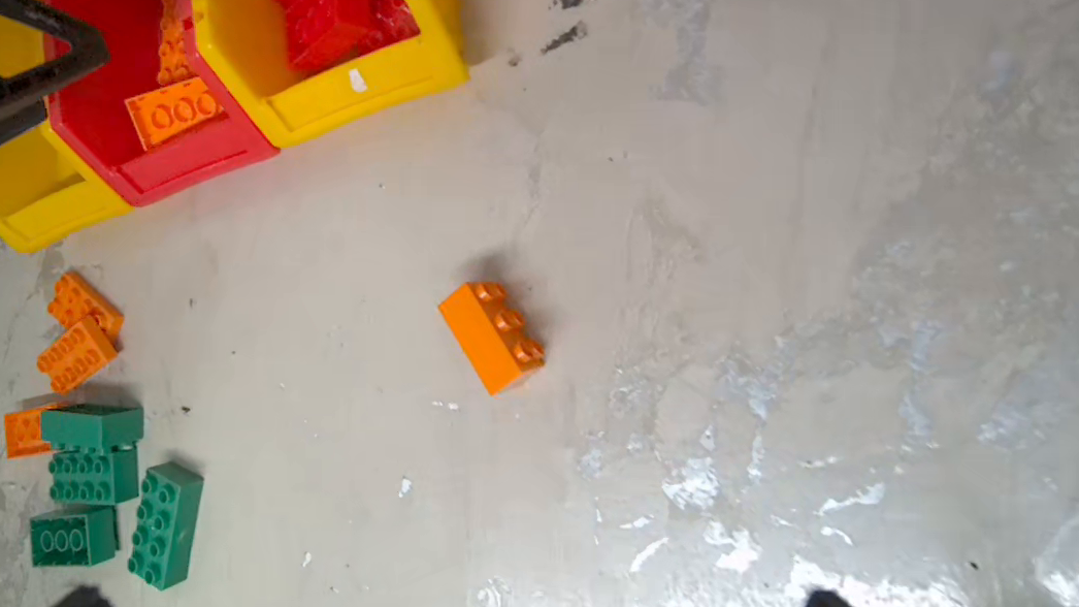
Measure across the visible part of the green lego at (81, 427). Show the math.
True size ≈ 7.1 cm
Endpoints: (40, 427), (142, 427)
Size in pixels = 142 - 40 = 102 px
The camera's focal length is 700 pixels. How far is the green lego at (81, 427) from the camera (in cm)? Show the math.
Distance = focal length × true size / size in pixels = 700 × 7.1 / 102 = 48.7 cm
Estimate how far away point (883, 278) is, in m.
0.277
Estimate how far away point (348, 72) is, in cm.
34.9
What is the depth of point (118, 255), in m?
0.493
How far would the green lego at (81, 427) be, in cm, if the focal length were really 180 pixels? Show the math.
Distance = focal length × true size / size in pixels = 180 × 7.1 / 102 = 12.5 cm
